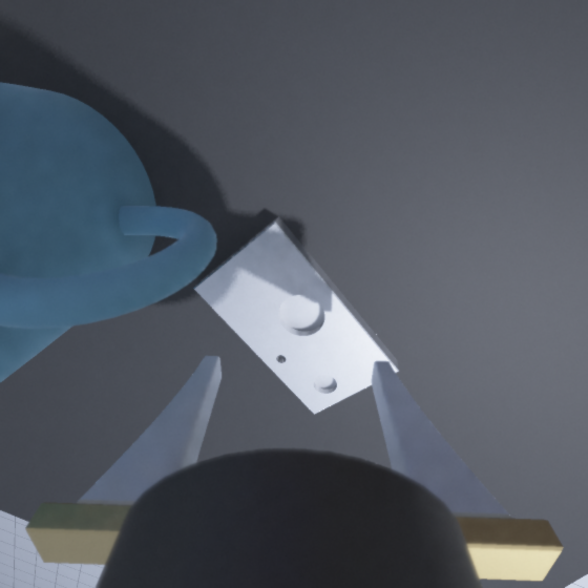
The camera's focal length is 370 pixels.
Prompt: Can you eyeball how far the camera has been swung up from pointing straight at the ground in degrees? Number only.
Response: 27

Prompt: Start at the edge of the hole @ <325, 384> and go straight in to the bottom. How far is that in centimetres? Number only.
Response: 0.3

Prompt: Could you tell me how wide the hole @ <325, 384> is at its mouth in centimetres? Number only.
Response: 1.1

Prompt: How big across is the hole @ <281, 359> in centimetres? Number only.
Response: 0.4

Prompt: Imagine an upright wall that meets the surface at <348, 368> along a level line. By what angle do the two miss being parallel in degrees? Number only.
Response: 90

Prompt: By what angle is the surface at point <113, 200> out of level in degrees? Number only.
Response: 87

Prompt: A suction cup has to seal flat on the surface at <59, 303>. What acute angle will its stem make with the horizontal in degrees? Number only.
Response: 54

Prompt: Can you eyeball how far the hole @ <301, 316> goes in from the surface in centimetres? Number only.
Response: 0.4

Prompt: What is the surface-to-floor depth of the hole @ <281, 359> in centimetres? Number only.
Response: 0.4

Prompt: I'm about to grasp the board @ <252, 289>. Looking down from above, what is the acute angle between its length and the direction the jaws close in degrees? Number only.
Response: 49

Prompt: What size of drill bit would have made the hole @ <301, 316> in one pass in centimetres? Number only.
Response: 2.0

